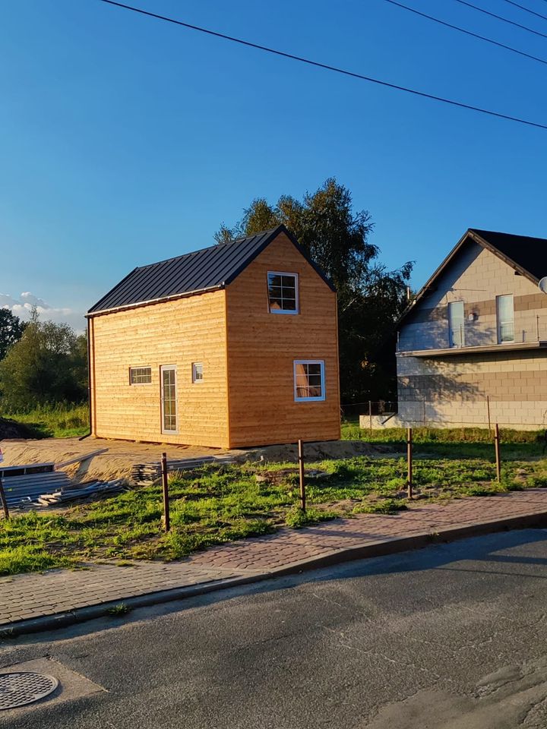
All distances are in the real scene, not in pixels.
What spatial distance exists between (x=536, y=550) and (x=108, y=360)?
19.8 metres

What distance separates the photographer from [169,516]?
35.3 feet

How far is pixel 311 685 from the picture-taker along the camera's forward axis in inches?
198

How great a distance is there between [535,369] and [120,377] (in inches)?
691

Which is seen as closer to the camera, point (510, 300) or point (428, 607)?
point (428, 607)

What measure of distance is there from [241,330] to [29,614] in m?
14.6

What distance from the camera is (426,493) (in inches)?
512

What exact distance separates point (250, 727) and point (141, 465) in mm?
12091

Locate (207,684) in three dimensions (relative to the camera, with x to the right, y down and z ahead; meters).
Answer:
(-0.47, 2.24, 5.11)

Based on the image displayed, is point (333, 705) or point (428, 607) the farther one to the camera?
point (428, 607)

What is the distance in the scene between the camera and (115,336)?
26000mm

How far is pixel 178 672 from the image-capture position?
5352mm

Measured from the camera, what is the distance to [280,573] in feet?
26.8

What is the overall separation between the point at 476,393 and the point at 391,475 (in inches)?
789

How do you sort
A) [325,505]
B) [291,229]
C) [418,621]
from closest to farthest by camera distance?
[418,621] → [325,505] → [291,229]

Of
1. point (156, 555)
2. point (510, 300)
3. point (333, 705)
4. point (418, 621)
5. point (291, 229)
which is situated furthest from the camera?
point (291, 229)

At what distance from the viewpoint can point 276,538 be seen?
9766 mm

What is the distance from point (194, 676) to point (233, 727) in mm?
885

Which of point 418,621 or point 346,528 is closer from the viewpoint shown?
point 418,621

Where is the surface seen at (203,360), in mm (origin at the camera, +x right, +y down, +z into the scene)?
(-2077, -123, 21562)

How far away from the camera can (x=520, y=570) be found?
318 inches

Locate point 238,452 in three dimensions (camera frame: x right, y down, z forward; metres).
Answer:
(-0.93, 2.37, 19.56)

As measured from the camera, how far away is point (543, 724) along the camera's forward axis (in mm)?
4348
